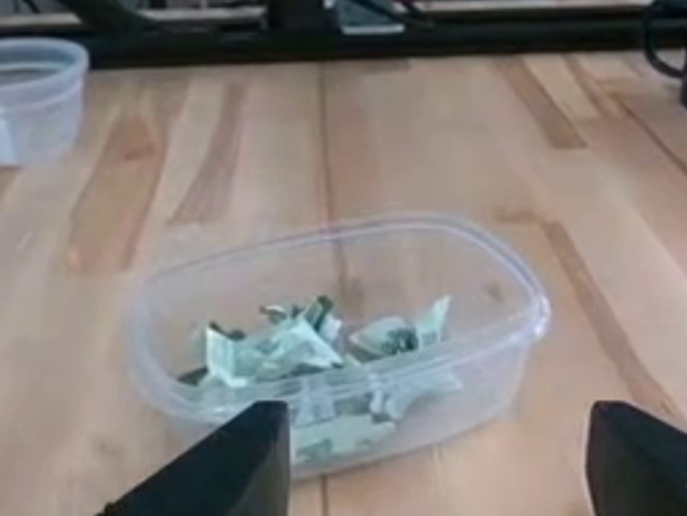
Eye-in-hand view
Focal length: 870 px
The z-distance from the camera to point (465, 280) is 0.376 meters.
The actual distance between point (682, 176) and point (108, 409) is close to 0.350 meters.
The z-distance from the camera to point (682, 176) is 0.503 meters.
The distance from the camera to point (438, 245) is 0.389 meters.
